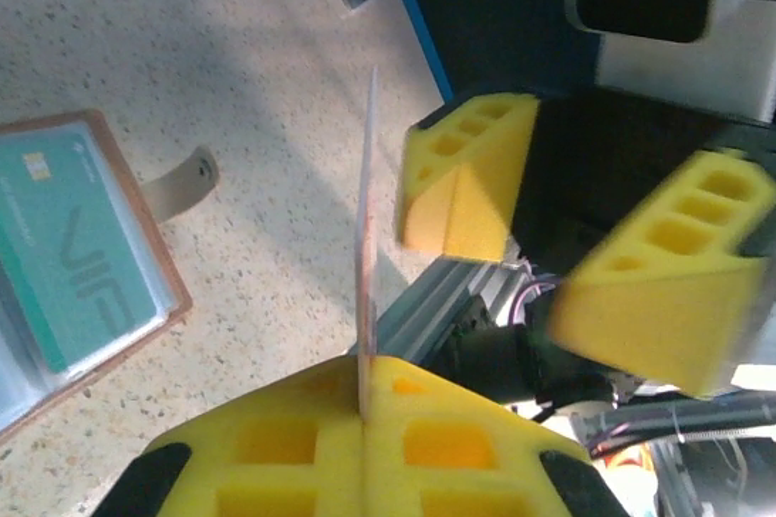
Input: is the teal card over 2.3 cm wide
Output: Yes.
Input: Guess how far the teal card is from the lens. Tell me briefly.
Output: Maybe 21.2 cm.
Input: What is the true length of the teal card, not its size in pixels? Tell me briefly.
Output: 8.9 cm.
